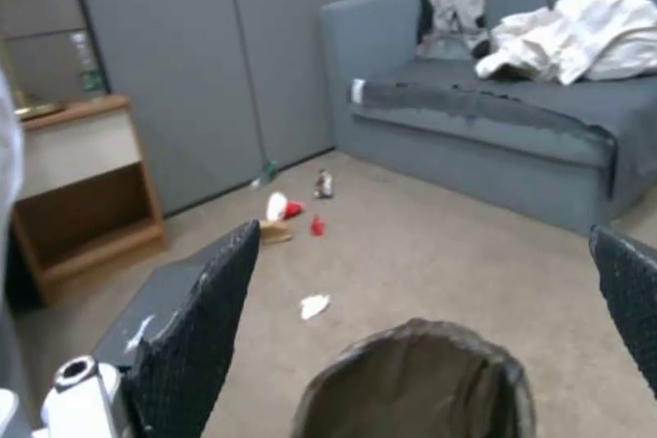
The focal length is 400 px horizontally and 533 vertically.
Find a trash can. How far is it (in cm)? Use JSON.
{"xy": [421, 413], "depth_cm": 53.7}
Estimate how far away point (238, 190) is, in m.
1.889
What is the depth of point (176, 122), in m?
1.673
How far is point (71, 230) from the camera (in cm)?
145.0
